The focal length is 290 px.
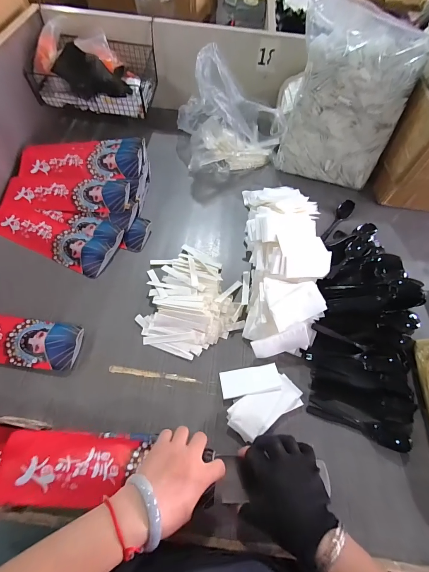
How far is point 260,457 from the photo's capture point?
1.254 ft

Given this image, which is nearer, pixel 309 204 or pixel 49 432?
pixel 49 432

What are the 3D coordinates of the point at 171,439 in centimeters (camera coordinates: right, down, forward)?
(-5.4, 19.5, 36.5)

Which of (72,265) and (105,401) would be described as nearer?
(105,401)

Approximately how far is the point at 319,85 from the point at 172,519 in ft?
2.528

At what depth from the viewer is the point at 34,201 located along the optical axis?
0.613m

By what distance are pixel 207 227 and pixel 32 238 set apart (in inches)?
14.27

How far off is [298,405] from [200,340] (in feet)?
0.624

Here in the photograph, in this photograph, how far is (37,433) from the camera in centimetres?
39.1

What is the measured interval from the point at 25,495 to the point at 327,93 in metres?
0.850

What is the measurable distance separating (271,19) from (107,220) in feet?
2.168

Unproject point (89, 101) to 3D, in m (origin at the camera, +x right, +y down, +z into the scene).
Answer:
(-0.300, -0.443, 0.689)

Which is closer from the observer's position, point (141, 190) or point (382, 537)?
point (382, 537)

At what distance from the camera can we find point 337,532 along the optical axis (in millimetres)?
323

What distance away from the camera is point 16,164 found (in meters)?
0.658

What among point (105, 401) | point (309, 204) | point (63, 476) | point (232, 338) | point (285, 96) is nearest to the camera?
point (63, 476)

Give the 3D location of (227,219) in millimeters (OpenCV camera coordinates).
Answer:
(30, -152, 657)

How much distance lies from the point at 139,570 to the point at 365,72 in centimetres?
92.4

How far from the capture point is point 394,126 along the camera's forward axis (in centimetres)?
61.5

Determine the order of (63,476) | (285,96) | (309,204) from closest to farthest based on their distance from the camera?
(63,476) → (309,204) → (285,96)

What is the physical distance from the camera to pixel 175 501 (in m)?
0.305

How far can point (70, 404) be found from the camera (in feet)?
1.475

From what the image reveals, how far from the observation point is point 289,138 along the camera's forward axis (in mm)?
674
